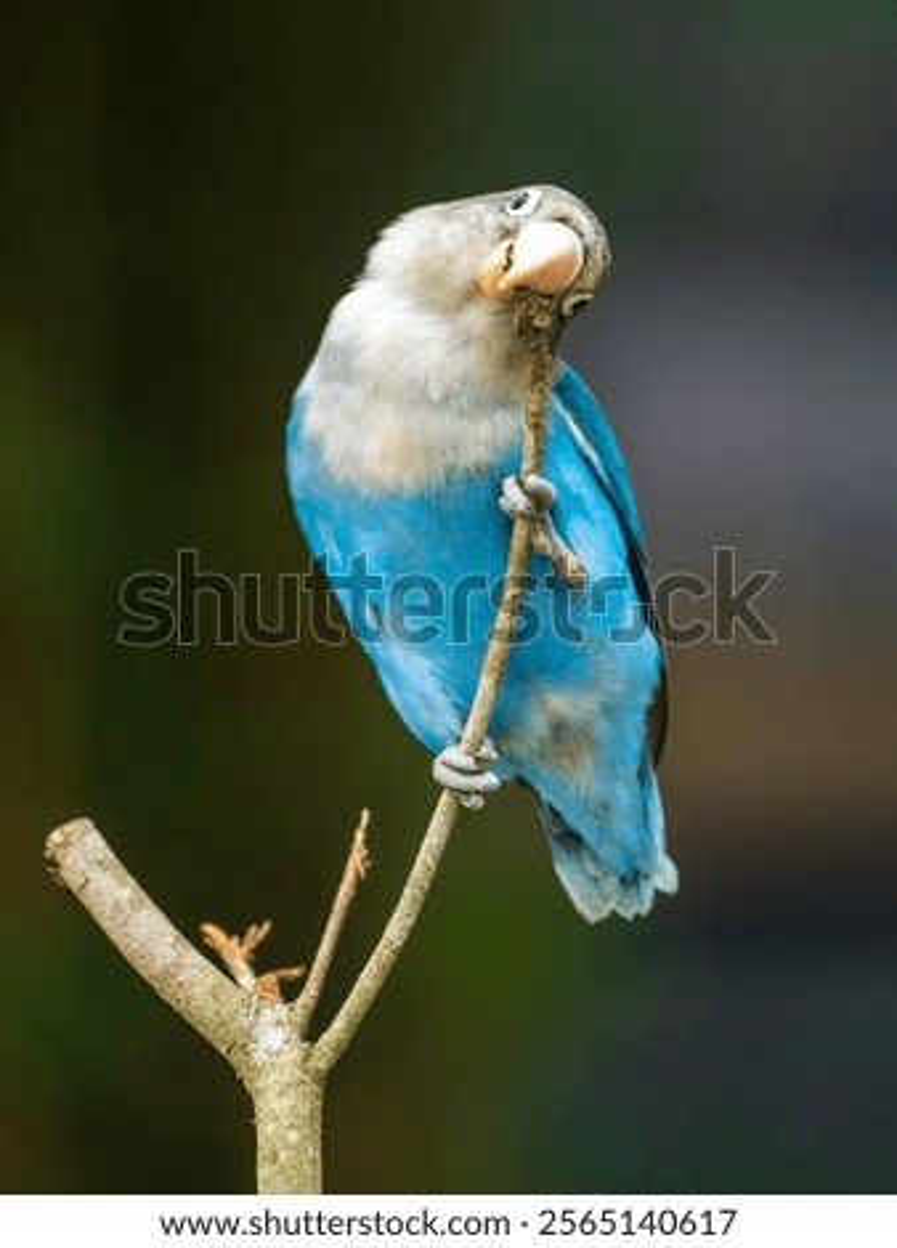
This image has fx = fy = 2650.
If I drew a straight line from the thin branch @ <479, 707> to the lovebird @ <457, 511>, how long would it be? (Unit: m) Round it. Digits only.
0.05

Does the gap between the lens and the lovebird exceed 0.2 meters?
yes

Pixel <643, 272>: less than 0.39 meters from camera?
no

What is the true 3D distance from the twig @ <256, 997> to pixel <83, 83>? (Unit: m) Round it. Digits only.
0.22

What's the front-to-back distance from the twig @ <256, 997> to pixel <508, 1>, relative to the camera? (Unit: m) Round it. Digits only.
0.10

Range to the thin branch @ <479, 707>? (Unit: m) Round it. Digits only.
0.49

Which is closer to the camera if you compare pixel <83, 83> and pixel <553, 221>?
pixel <553, 221>

